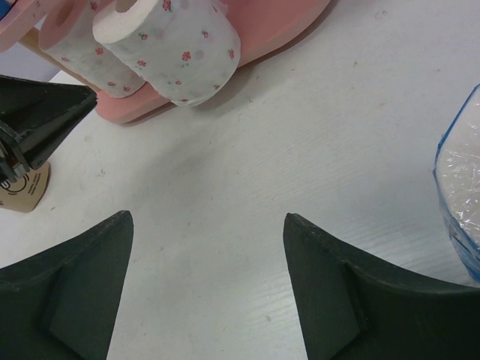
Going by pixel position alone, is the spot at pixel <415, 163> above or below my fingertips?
Above

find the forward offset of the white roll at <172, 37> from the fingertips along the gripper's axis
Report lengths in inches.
Roughly 8.1 inches

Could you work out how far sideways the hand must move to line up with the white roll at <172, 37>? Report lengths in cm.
3.4 centimeters left

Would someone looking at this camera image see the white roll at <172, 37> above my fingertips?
Yes

